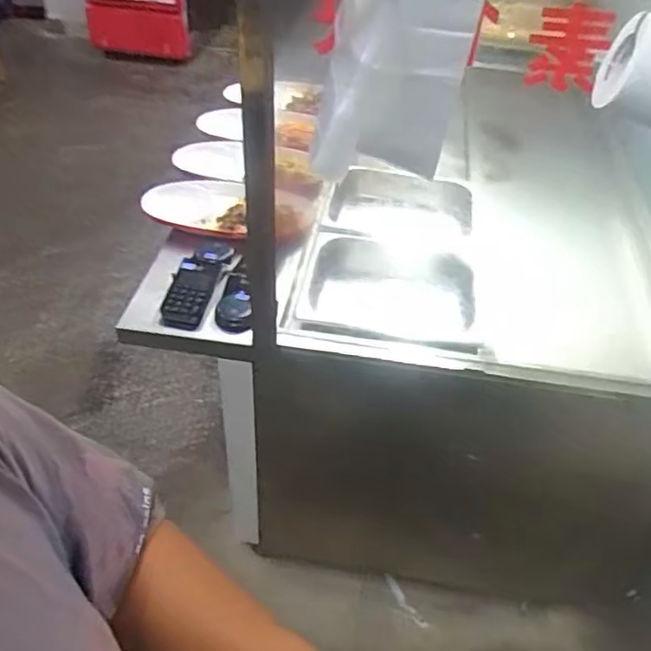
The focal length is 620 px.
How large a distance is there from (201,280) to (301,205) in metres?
0.305

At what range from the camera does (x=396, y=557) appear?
1.403m

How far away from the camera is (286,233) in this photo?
1208 mm

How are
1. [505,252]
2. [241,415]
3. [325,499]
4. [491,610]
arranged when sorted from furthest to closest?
[505,252] → [491,610] → [325,499] → [241,415]

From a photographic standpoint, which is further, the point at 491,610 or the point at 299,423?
the point at 491,610

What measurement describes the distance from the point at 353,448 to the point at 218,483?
0.735 meters

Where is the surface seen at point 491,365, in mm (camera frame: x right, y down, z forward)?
(264, 64, 991)

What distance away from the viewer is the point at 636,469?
1.026 meters

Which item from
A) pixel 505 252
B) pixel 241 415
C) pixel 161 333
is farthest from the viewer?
pixel 505 252

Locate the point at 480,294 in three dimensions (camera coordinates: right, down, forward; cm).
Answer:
(44.4, -8.8, 179.0)

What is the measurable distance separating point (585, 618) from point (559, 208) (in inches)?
41.19

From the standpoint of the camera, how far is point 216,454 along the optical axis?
1791mm

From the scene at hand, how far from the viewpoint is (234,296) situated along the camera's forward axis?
3.440ft

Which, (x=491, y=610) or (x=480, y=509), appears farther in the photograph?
(x=491, y=610)

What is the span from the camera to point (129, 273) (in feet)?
7.933

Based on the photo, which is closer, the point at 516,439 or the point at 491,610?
the point at 516,439

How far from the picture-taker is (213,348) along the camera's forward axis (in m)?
1.022

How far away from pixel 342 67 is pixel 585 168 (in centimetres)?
104.0

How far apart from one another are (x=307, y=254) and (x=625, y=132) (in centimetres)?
74.9

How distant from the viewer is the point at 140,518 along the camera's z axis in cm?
43.0

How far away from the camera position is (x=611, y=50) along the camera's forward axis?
0.615 meters

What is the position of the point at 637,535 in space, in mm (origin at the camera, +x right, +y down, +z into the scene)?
(585, 394, 1168)

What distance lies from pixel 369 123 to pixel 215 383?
1.337 m
